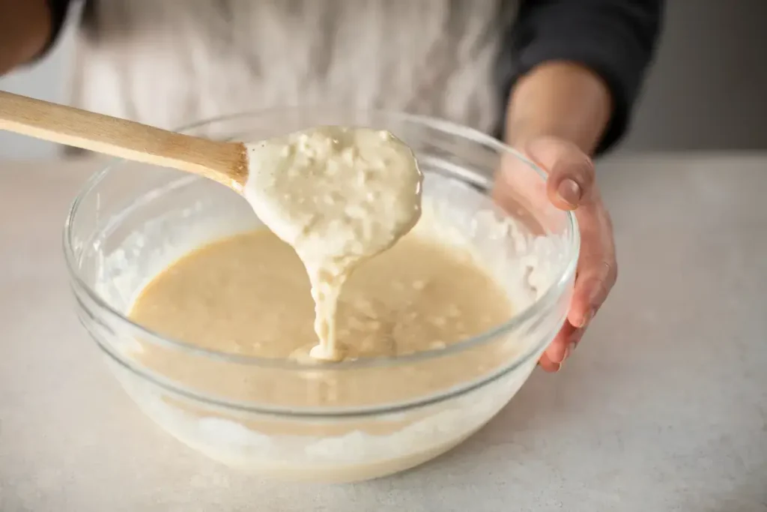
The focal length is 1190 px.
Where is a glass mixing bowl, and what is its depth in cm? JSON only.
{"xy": [313, 423], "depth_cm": 55.3}
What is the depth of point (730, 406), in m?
0.645
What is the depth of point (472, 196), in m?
0.761
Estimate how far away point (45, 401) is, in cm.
63.8
